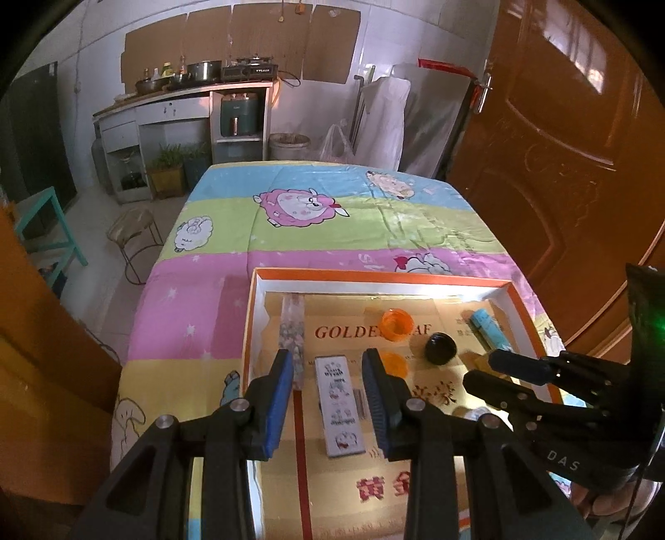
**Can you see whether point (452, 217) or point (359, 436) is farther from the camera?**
point (452, 217)

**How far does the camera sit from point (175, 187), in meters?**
around 1.376 metres

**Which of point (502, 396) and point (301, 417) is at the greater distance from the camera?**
point (301, 417)

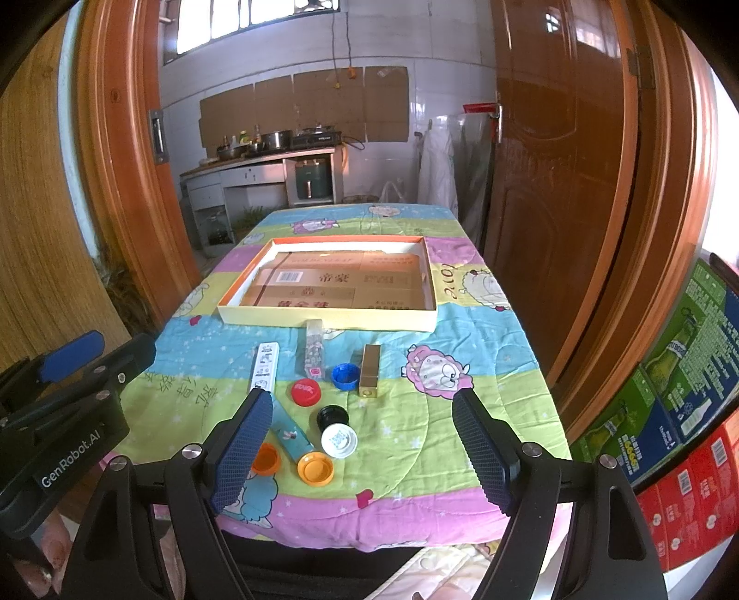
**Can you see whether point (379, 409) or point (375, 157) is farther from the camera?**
point (375, 157)

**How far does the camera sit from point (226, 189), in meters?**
around 1.751 metres

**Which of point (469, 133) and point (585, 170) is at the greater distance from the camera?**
point (469, 133)

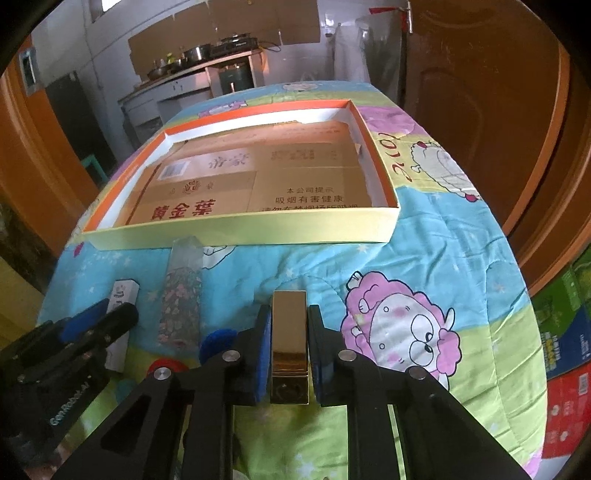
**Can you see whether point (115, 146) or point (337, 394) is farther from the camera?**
point (115, 146)

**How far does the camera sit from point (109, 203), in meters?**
around 0.207 metres

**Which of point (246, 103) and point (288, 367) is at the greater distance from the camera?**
point (246, 103)

